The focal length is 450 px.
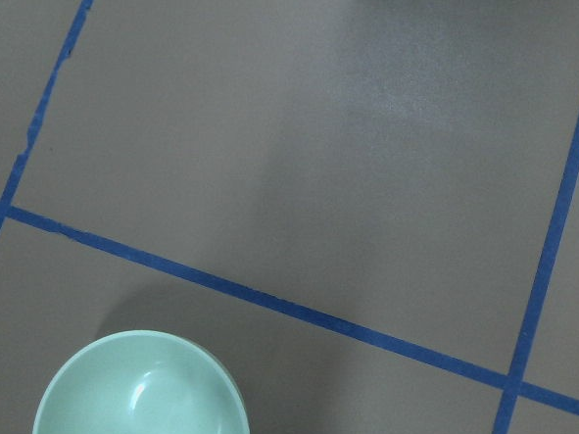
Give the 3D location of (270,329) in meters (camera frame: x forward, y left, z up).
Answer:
(0.323, 0.013, -0.080)

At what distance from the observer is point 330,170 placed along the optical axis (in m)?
0.332

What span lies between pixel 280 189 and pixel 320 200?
1.21 inches

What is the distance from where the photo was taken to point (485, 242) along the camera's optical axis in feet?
1.037

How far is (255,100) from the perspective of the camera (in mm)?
345

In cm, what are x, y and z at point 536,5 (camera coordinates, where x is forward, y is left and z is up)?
(33.3, -18.5, 15.8)

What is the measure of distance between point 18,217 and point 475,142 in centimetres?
35.0

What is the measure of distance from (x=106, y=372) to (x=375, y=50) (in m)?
0.297

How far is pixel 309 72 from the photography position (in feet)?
1.127

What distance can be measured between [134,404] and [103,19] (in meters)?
0.298

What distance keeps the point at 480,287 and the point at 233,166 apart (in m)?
0.197

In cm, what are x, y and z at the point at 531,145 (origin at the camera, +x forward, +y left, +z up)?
(32.1, -17.3, 5.1)

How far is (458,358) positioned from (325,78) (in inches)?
8.72

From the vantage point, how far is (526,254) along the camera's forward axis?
0.313m

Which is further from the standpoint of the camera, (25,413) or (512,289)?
(25,413)

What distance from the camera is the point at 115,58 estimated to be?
0.361 metres

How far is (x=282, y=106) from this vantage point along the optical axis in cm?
34.2

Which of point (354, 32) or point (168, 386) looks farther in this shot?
point (354, 32)

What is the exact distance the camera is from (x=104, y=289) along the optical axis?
33.8 cm

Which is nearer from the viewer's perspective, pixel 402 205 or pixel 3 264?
pixel 402 205

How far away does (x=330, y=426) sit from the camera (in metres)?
0.311
